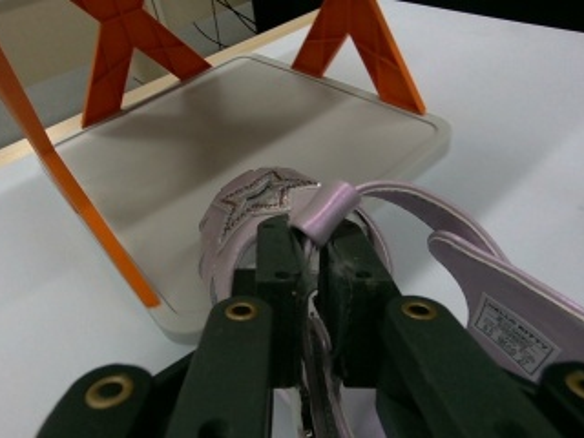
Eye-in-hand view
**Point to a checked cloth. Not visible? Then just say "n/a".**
n/a

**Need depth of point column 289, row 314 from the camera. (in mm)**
78 millimetres

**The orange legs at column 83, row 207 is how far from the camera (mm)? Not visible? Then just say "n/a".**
191 millimetres

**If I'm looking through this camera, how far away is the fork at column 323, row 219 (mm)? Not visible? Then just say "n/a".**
n/a

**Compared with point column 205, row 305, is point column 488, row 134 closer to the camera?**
no

